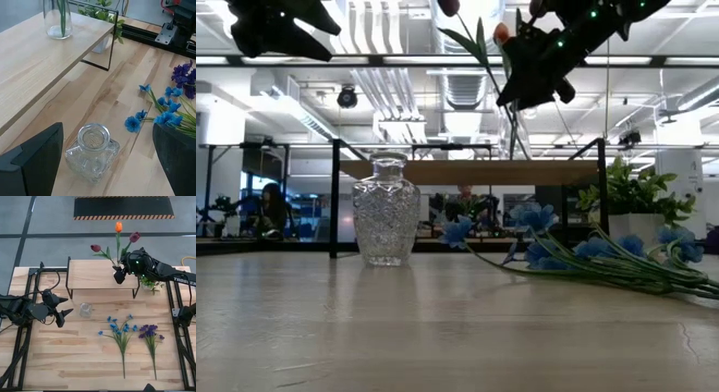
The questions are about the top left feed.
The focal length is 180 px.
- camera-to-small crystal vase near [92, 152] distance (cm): 24.2
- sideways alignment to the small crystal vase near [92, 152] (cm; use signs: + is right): -1.1
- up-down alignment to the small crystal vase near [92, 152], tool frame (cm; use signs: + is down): 9.6
